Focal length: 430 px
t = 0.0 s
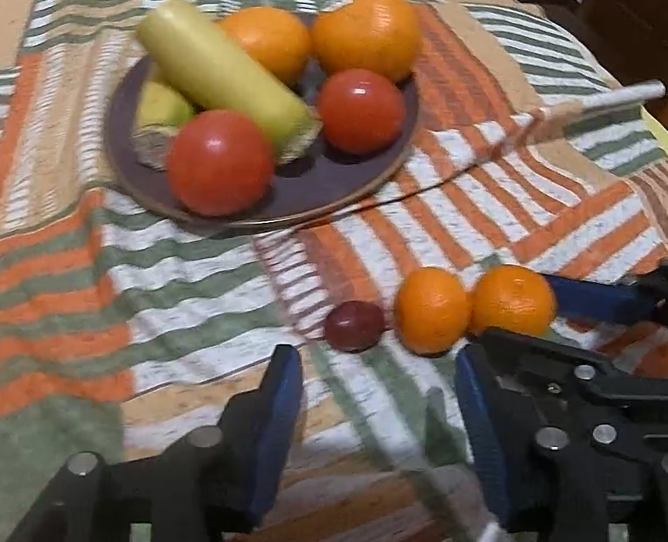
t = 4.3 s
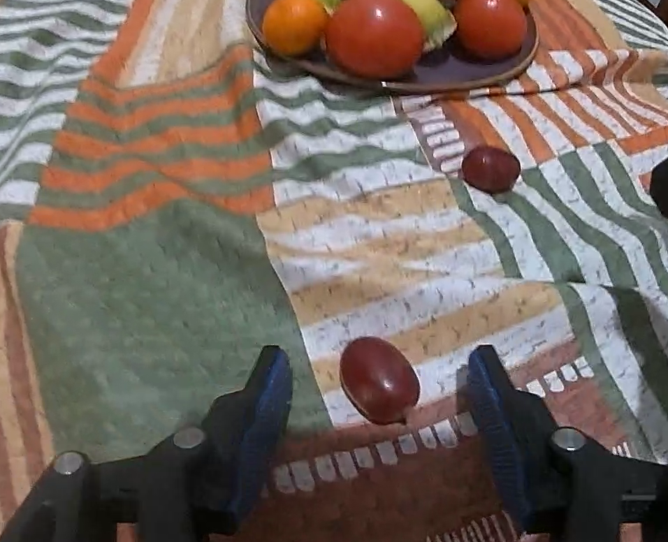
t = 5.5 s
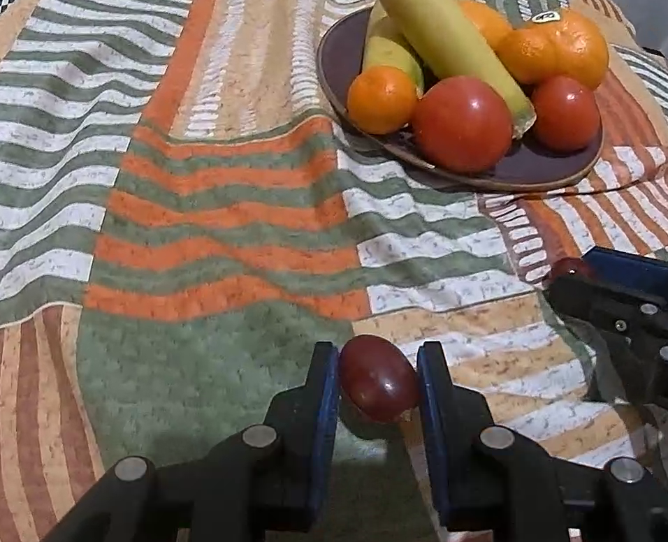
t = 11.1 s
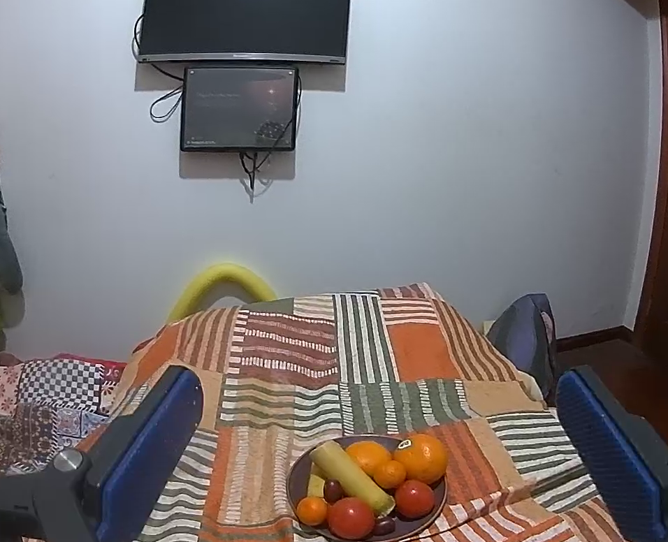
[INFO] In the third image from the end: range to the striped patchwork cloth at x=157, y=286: 14.9 cm
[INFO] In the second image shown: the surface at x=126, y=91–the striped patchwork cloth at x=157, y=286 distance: 14.6 cm
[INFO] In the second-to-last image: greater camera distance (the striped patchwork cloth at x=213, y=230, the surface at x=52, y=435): the striped patchwork cloth at x=213, y=230
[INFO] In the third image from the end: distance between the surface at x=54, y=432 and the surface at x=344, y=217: 13.7 cm
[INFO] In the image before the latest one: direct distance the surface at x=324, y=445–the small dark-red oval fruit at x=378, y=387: 3.2 cm
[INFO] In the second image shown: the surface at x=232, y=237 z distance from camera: 15.1 cm
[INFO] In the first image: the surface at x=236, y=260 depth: 19.3 cm
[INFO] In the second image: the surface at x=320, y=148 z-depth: 17.9 cm
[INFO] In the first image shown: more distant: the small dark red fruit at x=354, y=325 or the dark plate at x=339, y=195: the dark plate
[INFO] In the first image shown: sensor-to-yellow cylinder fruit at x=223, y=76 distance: 19.3 cm
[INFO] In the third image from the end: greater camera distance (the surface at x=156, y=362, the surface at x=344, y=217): the surface at x=344, y=217
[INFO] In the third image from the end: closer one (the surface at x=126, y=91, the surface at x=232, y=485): the surface at x=232, y=485
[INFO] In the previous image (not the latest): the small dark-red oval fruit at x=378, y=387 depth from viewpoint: 11.4 cm
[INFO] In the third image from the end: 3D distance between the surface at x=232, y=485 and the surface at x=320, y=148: 14.1 cm
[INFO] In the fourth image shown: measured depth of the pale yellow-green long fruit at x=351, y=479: 44.9 cm
